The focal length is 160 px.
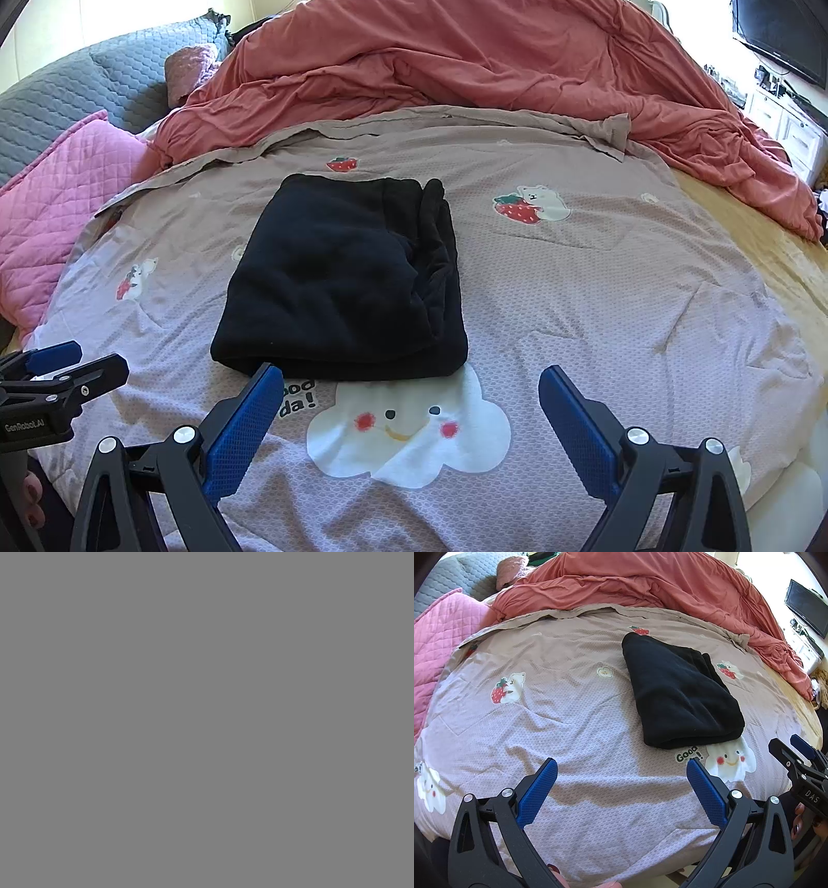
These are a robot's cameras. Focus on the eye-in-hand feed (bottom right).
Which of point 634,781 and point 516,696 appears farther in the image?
point 516,696

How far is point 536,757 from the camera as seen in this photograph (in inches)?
7.62

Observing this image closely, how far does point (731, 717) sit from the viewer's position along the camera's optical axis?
219 millimetres

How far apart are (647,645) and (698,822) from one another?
0.315 metres

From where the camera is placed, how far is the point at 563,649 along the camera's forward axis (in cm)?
34.5

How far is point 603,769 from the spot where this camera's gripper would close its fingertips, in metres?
0.081

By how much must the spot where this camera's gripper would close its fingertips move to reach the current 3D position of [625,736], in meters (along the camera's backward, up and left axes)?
(-0.103, 0.007, -0.008)

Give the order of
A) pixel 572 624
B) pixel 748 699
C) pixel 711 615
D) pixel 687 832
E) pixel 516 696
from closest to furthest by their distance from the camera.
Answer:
1. pixel 687 832
2. pixel 516 696
3. pixel 748 699
4. pixel 572 624
5. pixel 711 615

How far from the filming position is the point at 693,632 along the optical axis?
49.2 cm

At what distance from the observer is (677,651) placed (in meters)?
0.310

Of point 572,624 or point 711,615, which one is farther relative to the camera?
point 711,615

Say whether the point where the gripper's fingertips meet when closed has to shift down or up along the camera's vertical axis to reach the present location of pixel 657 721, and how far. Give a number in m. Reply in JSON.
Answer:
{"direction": "up", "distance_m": 0.029}

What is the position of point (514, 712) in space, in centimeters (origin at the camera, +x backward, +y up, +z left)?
(-23.7, 0.8, 18.8)

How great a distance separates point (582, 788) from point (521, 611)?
0.649 m

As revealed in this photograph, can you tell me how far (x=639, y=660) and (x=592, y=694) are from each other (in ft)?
0.336

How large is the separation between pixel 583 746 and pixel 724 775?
227mm

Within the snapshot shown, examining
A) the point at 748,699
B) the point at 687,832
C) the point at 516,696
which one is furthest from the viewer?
the point at 748,699

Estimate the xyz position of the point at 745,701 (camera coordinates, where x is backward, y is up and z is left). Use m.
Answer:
(-0.315, 0.040, -0.320)

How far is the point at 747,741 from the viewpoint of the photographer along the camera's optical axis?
243mm

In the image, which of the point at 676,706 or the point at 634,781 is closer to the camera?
the point at 634,781

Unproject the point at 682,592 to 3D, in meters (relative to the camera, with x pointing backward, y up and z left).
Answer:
(-0.476, 0.525, -0.262)

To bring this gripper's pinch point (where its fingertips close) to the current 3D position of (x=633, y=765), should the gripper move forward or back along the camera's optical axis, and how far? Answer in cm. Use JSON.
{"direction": "forward", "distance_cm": 7.7}

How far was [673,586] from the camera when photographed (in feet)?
1.513

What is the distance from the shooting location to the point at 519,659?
1.033 ft

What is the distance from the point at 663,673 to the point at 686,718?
8.2cm

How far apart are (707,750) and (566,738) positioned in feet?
0.730

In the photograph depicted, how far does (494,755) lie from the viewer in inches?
7.24
